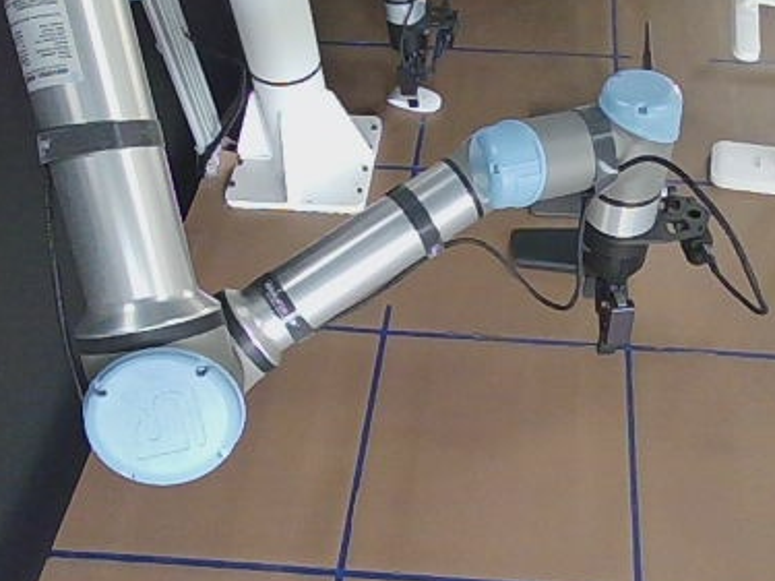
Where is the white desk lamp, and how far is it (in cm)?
(761, 168), 144.8 cm
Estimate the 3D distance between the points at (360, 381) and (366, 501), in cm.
20.4
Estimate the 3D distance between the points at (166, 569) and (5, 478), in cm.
28.0
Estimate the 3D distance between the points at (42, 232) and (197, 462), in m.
0.215
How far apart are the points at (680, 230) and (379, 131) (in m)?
0.901
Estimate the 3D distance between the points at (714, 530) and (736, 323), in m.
0.377
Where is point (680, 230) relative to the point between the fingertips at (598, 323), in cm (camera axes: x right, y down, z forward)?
6.8, -9.2, -13.0
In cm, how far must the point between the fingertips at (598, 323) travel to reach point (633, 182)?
24.6
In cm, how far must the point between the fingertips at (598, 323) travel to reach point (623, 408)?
27.0
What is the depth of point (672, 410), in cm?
117.1
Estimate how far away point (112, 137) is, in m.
0.568
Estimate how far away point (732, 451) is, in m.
1.127
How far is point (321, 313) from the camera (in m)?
0.780
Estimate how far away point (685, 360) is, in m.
1.224
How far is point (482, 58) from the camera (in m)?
1.694
